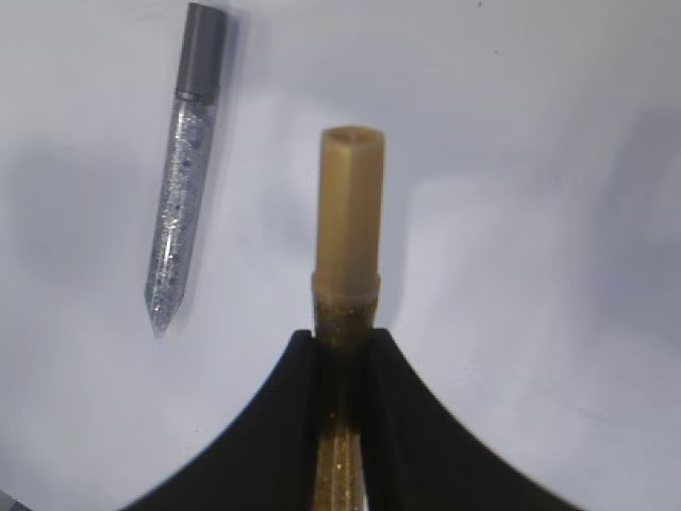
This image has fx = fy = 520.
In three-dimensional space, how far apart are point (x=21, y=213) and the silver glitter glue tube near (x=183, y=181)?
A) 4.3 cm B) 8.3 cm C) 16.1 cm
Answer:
B
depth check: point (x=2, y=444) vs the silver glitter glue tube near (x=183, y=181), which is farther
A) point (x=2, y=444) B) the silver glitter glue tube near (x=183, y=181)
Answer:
A
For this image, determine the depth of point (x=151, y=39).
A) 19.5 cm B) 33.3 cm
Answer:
A
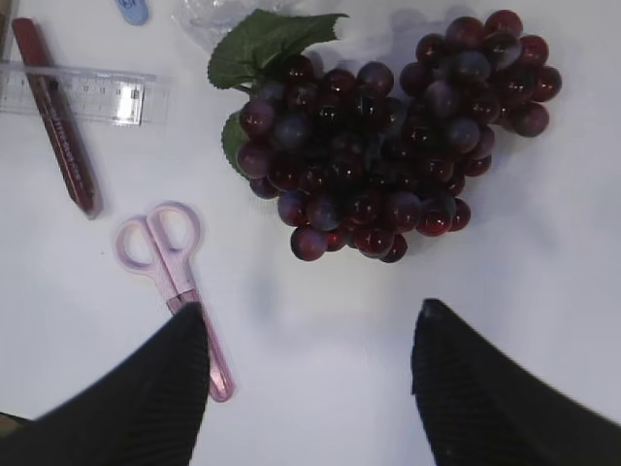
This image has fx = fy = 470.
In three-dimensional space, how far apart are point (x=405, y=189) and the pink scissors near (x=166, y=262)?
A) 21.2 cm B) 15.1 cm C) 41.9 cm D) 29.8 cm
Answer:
B
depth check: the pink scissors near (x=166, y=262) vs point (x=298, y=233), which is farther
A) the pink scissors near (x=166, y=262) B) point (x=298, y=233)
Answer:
A
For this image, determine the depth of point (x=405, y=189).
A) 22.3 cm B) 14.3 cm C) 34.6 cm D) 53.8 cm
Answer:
A
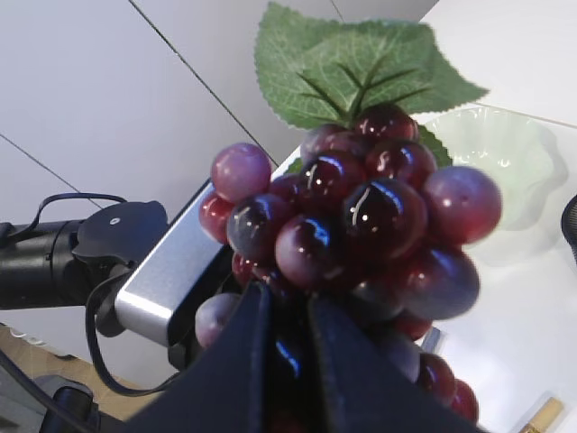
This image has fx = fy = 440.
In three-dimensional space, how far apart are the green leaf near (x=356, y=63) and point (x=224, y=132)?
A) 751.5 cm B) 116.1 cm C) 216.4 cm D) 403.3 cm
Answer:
B
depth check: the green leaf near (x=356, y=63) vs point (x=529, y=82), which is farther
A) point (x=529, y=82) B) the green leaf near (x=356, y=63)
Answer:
A
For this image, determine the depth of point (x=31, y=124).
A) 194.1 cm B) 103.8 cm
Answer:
B
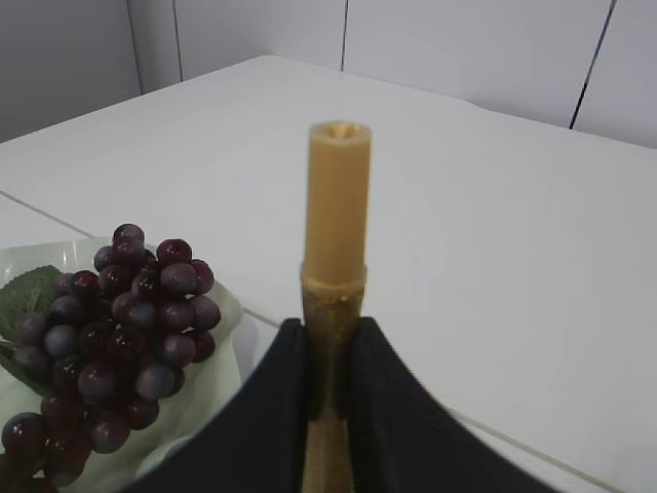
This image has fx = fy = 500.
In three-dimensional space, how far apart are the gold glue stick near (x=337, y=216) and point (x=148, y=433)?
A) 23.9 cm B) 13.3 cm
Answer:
A
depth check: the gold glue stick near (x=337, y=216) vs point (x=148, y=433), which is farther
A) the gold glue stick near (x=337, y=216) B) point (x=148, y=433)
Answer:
B
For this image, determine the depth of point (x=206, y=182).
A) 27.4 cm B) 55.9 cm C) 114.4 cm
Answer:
B
